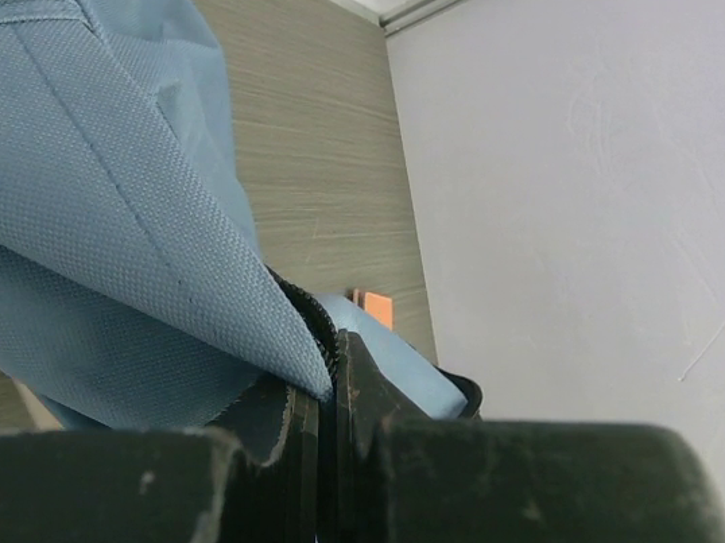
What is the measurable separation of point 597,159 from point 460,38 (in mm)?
276

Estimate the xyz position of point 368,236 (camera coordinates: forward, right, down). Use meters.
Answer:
(0.704, 0.007, -0.046)

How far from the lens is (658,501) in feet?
0.105

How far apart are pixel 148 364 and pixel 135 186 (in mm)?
44

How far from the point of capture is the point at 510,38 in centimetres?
75.7

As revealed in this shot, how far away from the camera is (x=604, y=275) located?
0.705m

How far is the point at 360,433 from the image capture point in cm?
7.4

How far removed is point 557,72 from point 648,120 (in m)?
0.135

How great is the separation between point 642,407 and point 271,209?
0.532m

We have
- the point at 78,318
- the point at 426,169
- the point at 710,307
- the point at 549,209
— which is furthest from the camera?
the point at 426,169

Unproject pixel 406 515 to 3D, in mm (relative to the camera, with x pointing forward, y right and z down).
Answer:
(31, 3, 14)

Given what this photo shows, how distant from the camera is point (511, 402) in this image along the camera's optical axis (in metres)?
0.787

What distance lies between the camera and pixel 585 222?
0.715 m

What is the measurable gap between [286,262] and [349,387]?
1.578 feet

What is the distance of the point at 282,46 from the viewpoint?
2.033 ft

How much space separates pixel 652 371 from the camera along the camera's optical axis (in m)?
0.681

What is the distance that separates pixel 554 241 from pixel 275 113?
412 millimetres

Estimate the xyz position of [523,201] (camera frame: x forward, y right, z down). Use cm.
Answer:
(75.7, 22.6, -9.9)

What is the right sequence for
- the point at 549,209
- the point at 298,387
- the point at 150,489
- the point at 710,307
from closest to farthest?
the point at 150,489 < the point at 298,387 < the point at 710,307 < the point at 549,209

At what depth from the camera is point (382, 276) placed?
28.12 inches

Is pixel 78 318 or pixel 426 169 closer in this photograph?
pixel 78 318

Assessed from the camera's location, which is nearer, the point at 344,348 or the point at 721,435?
the point at 344,348

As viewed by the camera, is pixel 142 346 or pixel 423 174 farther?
pixel 423 174
